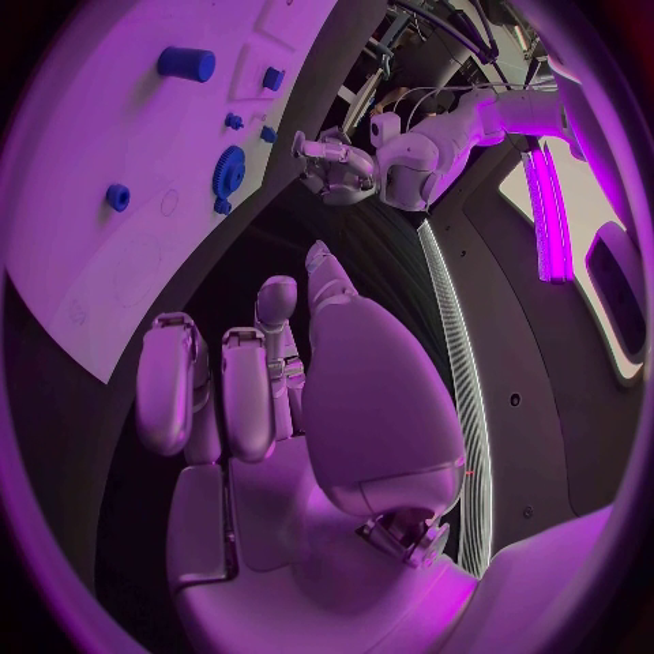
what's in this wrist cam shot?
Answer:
A fisheye view under purple light shows a robotic hand in the foreground, a pale surface with blue parts at the upper left, and another robot arm and hand at the top.
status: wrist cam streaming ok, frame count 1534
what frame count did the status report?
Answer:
The status reported a frame count of 1534.
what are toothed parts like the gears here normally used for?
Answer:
Gears are used to transmit rotation and torque between shafts.
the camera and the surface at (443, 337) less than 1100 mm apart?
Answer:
no
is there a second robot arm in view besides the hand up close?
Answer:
Yes, another robot arm with a hand is visible near the top.
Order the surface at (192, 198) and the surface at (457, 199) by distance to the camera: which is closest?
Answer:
the surface at (192, 198)
